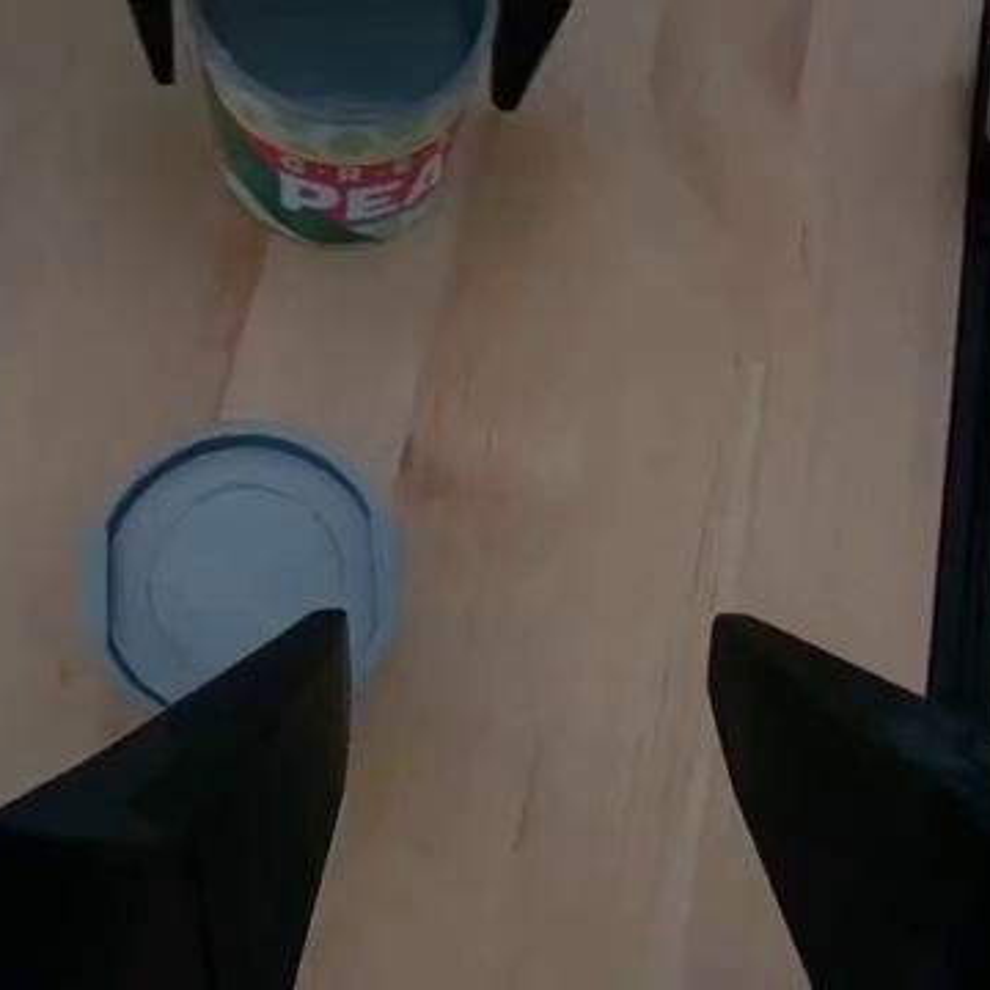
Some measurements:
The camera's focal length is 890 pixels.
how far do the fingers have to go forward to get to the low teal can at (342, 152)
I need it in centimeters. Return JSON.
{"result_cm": 10.7}
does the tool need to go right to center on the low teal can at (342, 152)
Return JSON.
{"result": false}
